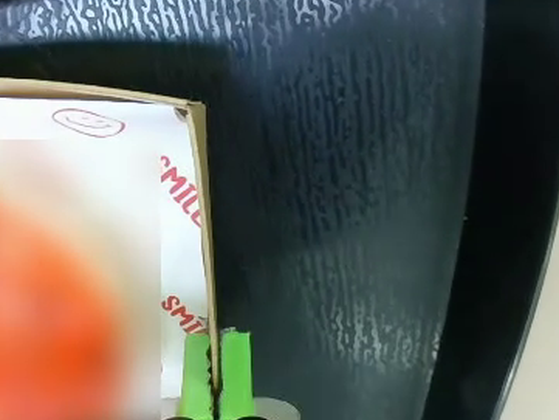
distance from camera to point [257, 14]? The distance between the lens and point [257, 14] is 14.6 centimetres.
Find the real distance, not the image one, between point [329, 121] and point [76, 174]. A string stretched from point [329, 121] to point [76, 174] would measure 7.2 centimetres.
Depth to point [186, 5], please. The camera sees point [186, 5] at a depth of 14.4 centimetres.
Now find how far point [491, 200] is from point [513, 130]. A string stretched from point [513, 130] to point [491, 200] would measure 2.3 centimetres.
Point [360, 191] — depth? Relative to the camera, point [360, 191] sits at a depth of 16.6 centimetres.
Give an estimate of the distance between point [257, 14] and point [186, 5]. distance from point [257, 14] to point [186, 5] is roughly 2.0 centimetres
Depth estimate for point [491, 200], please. The depth at point [491, 200] is 16.0 centimetres.
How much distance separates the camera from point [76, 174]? The estimated depth of point [76, 174] from the camera is 12.5 centimetres.
